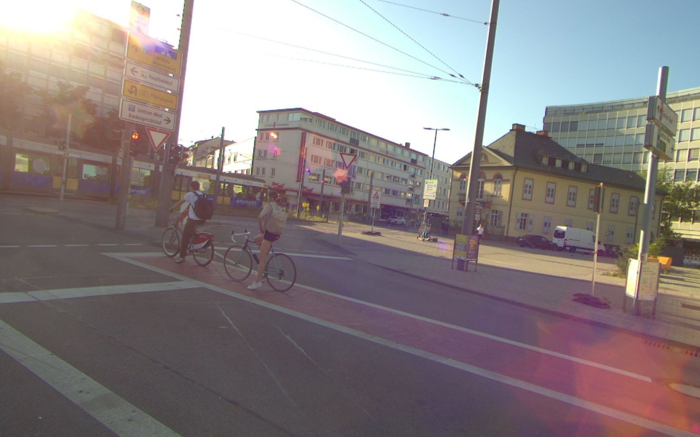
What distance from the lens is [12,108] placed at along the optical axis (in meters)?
39.7

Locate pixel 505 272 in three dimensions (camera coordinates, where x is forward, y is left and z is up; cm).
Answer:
(1607, -608, -202)

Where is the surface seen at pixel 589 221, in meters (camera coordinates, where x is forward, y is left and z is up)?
(53.16, -31.32, -0.36)

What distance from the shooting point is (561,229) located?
42.6 meters

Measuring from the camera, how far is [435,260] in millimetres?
18203

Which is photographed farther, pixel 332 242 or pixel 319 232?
pixel 319 232

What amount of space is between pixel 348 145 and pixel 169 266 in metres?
67.2

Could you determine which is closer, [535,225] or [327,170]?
[535,225]

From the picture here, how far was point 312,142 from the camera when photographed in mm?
68028

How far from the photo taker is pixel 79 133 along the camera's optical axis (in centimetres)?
4539

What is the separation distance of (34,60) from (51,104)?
716 centimetres

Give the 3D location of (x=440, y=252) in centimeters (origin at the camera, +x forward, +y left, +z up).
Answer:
(2363, -520, -188)

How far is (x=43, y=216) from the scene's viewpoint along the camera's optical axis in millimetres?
15317

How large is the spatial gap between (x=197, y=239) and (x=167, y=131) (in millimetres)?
7676

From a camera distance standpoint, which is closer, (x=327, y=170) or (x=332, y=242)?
(x=332, y=242)

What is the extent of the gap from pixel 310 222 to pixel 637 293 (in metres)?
28.9

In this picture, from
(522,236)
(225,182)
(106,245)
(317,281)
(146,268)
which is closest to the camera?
(146,268)

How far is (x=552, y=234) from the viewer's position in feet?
169

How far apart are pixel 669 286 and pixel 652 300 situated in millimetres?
10144

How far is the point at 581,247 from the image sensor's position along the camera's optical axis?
4237cm

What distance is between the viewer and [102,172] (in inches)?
1120

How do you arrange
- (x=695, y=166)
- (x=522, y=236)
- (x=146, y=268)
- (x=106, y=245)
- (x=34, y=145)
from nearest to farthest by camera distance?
(x=146, y=268) < (x=106, y=245) < (x=34, y=145) < (x=522, y=236) < (x=695, y=166)

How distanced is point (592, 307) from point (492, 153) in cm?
4420
